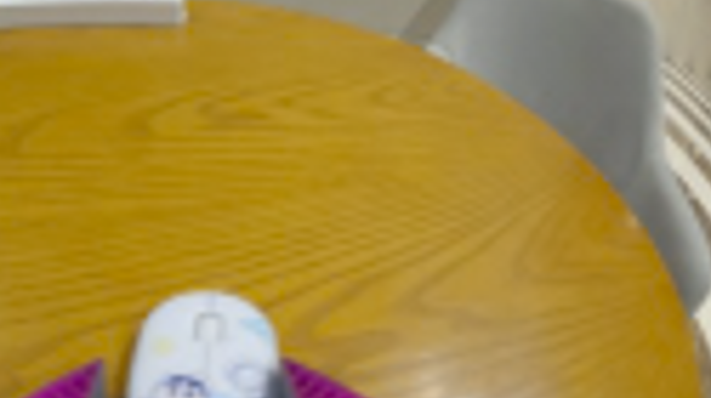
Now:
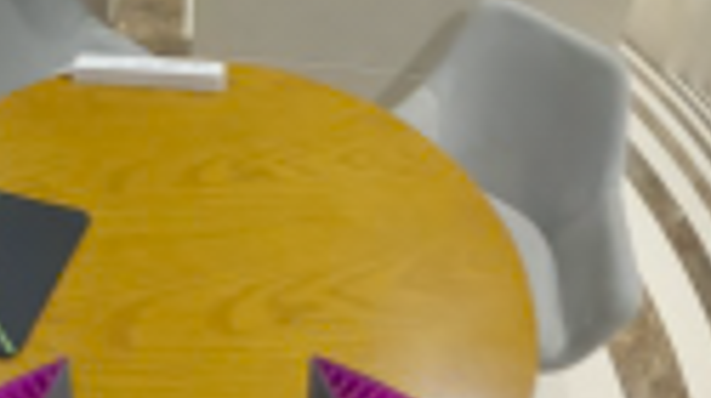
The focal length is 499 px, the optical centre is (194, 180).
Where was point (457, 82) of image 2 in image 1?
[471, 38]
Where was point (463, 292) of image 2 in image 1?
[595, 279]
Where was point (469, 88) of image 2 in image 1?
[485, 45]
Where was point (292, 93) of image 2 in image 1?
[284, 25]
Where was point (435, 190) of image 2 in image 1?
[509, 136]
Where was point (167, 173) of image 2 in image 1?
[97, 123]
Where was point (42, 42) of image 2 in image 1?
out of view
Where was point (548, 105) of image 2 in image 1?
[576, 60]
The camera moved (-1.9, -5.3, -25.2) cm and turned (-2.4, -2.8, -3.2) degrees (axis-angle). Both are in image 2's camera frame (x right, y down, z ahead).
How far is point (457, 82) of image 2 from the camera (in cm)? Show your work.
In image 1: (471, 38)
Lens distortion: too large to triangulate
Depth by eye ~ 110.5 cm
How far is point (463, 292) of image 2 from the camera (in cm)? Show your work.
In image 1: (595, 279)
Lens distortion: too large to triangulate
Depth by eye ~ 49.5 cm
